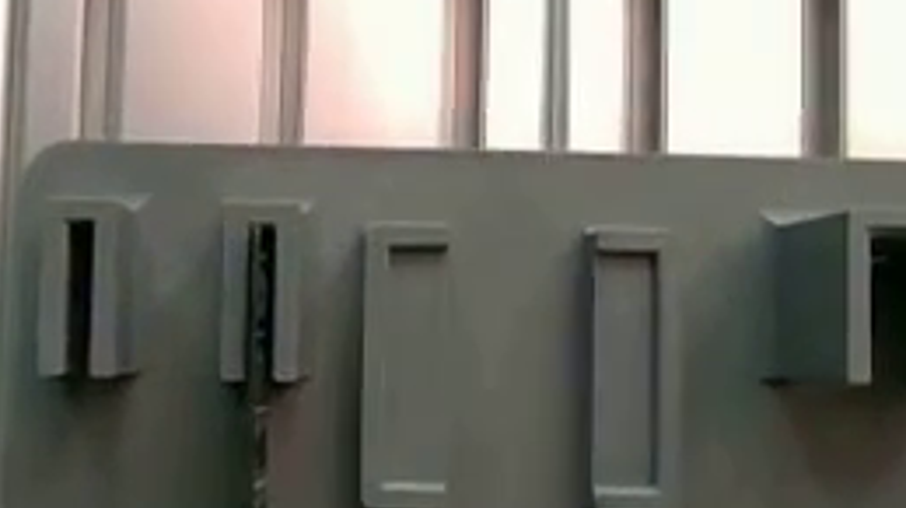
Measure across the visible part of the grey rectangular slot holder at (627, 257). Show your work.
Real size ≈ 1.7 cm
Opposite edges: (589, 373), (676, 373)
Size in pixels = 676 − 589 = 87 px
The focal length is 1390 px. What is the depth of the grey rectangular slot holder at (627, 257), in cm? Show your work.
Depth = focal length × real size ÷ size in pixels = 1390 × 1.7 ÷ 87 = 27.2 cm
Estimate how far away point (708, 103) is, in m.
0.303
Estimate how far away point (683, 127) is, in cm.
30.3
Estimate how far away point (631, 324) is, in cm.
28.5
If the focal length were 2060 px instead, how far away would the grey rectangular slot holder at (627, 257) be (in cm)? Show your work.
Depth = focal length × real size ÷ size in pixels = 2060 × 1.7 ÷ 87 = 40.3 cm
